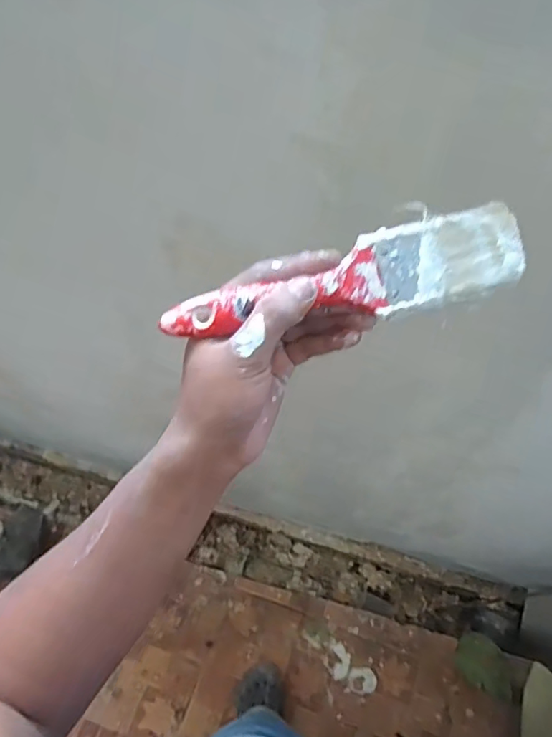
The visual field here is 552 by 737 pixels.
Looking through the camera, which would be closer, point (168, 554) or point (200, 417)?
point (200, 417)

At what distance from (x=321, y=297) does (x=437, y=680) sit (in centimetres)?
135.7

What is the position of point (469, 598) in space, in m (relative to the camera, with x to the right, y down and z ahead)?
(0.553, 0.660, 1.513)

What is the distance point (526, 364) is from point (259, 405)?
1.343ft

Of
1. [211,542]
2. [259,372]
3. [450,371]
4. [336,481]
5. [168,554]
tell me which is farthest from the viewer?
[211,542]

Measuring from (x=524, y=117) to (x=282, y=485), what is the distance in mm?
995

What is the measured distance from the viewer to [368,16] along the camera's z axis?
371 mm

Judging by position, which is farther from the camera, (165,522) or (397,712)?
(397,712)

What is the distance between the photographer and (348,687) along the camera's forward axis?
4.319 feet

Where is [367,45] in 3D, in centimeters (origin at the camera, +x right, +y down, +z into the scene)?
(6.3, -22.1, 38.4)

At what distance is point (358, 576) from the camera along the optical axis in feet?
5.16

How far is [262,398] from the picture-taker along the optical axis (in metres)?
0.32

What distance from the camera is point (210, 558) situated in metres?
1.62

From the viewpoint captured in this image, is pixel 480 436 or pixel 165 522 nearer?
pixel 165 522

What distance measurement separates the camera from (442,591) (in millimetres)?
1546

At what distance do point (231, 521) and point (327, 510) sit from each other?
0.41 metres

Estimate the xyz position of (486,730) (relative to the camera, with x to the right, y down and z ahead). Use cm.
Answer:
(51.5, 88.5, 127.5)

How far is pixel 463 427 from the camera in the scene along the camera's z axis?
77.9 cm

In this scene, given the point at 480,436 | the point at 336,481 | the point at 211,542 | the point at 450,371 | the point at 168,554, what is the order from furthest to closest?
1. the point at 211,542
2. the point at 336,481
3. the point at 480,436
4. the point at 450,371
5. the point at 168,554

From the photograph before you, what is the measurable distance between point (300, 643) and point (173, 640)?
1.081ft

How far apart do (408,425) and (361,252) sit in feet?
1.86

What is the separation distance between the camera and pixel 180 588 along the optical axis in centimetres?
143.7

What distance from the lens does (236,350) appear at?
300 mm
